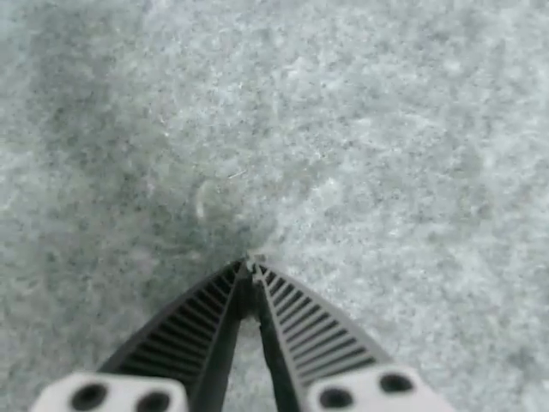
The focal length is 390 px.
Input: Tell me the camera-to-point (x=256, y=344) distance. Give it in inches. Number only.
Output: 5.2
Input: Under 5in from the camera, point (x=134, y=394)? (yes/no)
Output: yes
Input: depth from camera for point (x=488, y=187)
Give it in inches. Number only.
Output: 5.1
